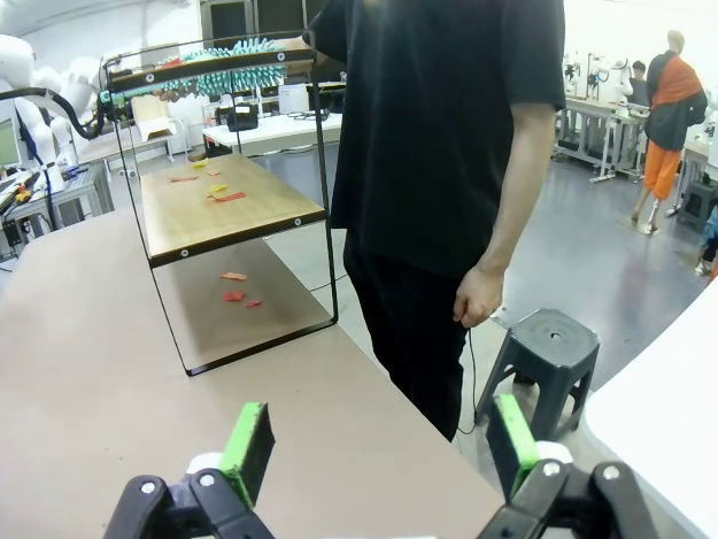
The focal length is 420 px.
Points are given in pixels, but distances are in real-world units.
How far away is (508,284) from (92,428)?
6.850 feet

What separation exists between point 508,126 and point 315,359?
402mm

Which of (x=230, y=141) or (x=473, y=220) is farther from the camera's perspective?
(x=230, y=141)

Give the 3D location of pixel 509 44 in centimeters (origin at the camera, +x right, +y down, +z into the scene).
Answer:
(18.8, -28.5, 44.3)

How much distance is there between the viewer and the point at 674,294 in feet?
6.382

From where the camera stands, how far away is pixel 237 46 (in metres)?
0.359

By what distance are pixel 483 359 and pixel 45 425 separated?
1528 millimetres

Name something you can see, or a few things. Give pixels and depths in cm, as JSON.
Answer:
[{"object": "shelf", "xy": [221, 226], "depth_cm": 44.3}, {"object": "grey stool", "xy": [541, 354], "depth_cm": 106.7}]

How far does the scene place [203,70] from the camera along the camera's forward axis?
1.109ft

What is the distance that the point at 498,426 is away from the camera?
0.395 feet

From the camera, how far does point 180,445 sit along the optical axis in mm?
374

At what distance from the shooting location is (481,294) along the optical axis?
0.563 meters

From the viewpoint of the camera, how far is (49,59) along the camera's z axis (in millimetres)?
3848

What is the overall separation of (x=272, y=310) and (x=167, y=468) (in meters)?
0.282

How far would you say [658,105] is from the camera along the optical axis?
87.13 inches

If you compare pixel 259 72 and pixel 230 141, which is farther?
pixel 230 141

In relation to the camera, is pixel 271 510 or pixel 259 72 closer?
pixel 271 510

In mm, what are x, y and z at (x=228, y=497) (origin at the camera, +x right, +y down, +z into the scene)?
(-32, 55, 86)
